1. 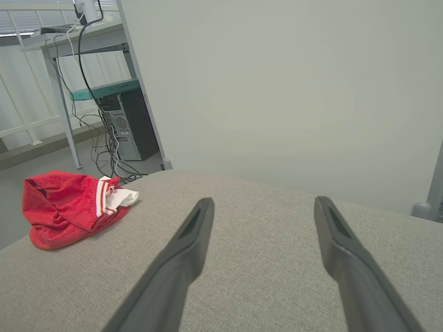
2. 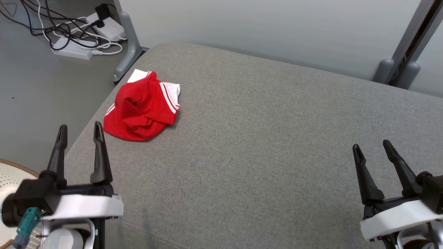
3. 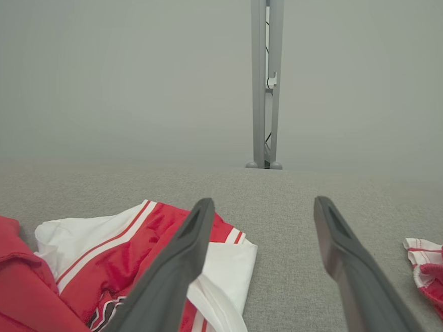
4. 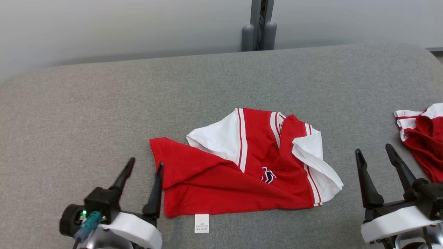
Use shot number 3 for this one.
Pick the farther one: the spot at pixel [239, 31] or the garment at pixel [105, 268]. spot at pixel [239, 31]
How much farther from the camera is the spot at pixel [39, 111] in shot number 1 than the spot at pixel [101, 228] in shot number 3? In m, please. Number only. 2.344
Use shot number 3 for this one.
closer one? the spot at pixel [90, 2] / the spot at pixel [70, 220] spot at pixel [70, 220]
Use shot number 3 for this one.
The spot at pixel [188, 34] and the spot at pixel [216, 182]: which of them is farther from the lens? spot at pixel [188, 34]
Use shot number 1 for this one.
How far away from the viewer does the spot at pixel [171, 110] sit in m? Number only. 1.011
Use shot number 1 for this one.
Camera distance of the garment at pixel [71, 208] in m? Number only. 0.447
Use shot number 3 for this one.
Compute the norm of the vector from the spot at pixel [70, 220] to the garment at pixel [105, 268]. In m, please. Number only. 0.131
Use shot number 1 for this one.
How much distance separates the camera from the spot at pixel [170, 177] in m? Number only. 0.649
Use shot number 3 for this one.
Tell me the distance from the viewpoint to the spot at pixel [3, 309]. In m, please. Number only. 0.222
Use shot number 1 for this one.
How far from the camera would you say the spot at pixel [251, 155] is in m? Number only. 0.854
